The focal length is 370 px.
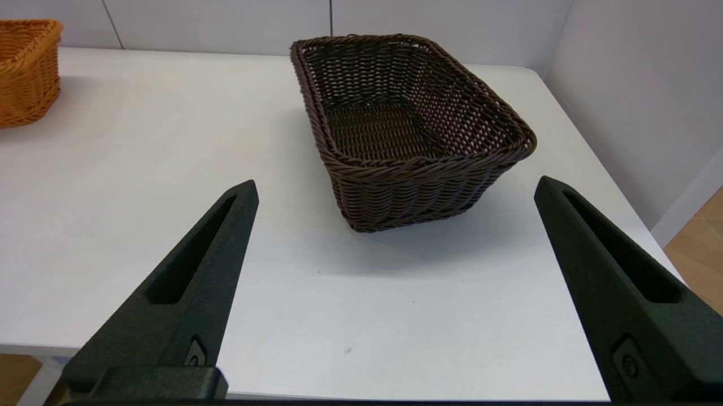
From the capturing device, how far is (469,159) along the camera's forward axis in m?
0.29

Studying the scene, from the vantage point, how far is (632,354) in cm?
7.6

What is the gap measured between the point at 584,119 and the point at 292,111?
427 millimetres

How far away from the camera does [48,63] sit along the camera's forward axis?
48.1cm

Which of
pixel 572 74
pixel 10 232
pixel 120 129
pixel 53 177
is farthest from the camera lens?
pixel 572 74

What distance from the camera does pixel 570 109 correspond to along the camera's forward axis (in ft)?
1.88

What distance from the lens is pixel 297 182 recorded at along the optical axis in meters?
0.40

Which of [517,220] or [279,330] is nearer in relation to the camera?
[279,330]

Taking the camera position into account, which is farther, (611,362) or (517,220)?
(517,220)

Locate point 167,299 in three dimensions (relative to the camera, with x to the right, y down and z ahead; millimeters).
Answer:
(-43, 21, 80)

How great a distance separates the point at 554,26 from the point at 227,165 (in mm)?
581

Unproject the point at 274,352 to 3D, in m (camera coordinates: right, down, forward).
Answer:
(-0.061, 0.102, 0.253)

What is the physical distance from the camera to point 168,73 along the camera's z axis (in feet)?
2.01

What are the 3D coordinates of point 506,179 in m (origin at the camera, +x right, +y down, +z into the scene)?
(0.164, -0.030, 0.411)

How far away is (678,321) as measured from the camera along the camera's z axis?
0.07 meters

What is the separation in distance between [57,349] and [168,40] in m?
0.59

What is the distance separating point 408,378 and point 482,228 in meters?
0.17

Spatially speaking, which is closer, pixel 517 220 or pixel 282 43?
pixel 517 220

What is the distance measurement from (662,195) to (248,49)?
0.66 metres

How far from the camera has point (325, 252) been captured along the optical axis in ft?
1.06

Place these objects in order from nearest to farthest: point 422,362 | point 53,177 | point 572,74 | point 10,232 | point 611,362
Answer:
point 611,362, point 422,362, point 10,232, point 53,177, point 572,74

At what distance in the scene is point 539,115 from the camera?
1.731ft

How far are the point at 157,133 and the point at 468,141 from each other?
0.39 metres
